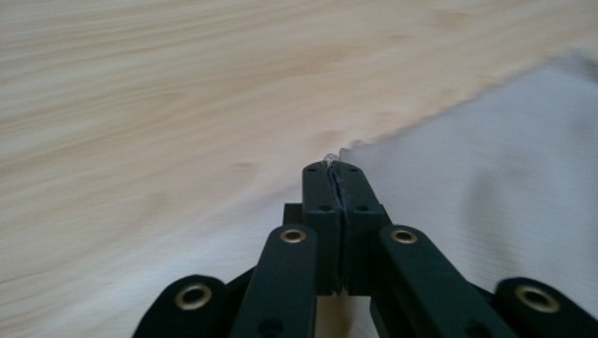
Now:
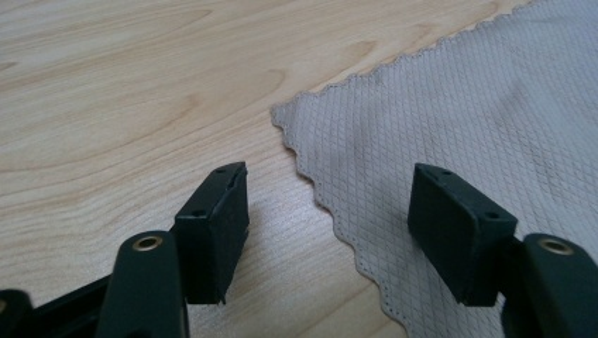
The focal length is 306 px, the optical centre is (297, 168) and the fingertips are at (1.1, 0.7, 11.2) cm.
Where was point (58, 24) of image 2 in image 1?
[22, 109]
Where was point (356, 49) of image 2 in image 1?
[324, 139]
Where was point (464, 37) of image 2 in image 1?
[422, 126]
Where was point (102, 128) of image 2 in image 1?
[64, 233]
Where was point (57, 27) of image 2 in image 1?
[20, 112]
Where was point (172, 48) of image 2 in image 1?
[141, 138]
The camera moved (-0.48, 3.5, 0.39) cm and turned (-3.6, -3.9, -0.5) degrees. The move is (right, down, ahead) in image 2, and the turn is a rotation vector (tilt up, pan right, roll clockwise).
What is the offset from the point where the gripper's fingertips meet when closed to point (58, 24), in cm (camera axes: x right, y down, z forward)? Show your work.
Match in image 1: (22, 109)
Lens distortion: small
Without the rotation = (22, 109) rotated by (3.6, 3.9, 0.5) degrees = (55, 90)
Disparity in y = 90 − 24 = 66 px
Pixels from centre = 90 − 168 = -78 px
Depth = (focal length × move down − pixels from centre × move ahead) / disparity = (306 × 3.5 − (-78) × 0.39) / 66 = (1071 − (-30.42)) / 66 = 1101.42 / 66 = 16.7 cm
Right of the camera ≈ -13.2 cm
Down from the camera ≈ -8.0 cm
Offset = (right, down, depth) − fingertips = (-13.2, -8.0, 16.7) − (1.1, 0.7, 11.2) = (-14.3, -8.7, 5.5) cm
Is that point where the fingertips would close? no
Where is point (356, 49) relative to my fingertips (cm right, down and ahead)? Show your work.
Match in image 1: (324, 139)
Lens distortion: small
Without the rotation = (324, 139) rotated by (3.6, 3.9, 0.5) degrees = (346, 119)
Disparity in y = 119 − 49 = 70 px
Pixels from centre = 119 − 168 = -49 px
Depth = (focal length × move down − pixels from centre × move ahead) / disparity = (306 × 3.5 − (-49) × 0.39) / 70 = (1071 − (-19.11)) / 70 = 1090.11 / 70 = 15.6 cm
Right of the camera = (x − centre x) × depth / focal length = (356 − 297) × 15.6 / 306 = 3.0 cm
Down from the camera = (y − centre y) × depth / focal length = (49 − 168) × 15.6 / 306 = -6.1 cm
Offset = (right, down, depth) − fingertips = (3.0, -6.1, 15.6) − (1.1, 0.7, 11.2) = (1.9, -6.8, 4.4) cm
Is that point where the fingertips would close? no
